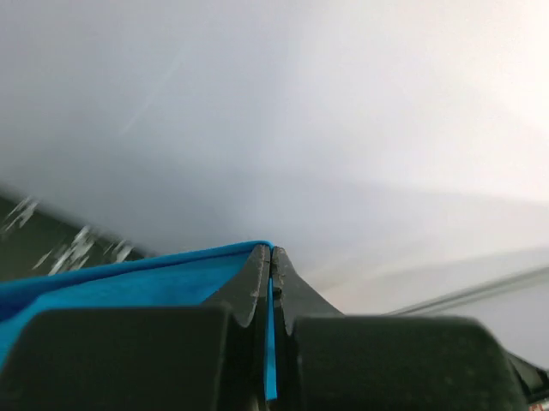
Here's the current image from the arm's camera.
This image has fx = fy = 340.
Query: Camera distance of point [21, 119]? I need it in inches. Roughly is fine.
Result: Approximately 16 inches.
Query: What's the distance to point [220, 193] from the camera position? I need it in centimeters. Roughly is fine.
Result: Approximately 55 centimeters.
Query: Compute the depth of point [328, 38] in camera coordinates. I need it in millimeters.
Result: Approximately 348 millimeters.
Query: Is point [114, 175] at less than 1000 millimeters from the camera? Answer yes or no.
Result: Yes.
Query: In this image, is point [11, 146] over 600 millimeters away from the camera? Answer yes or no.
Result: No.
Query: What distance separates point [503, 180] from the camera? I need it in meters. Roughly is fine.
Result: Approximately 0.55 meters.
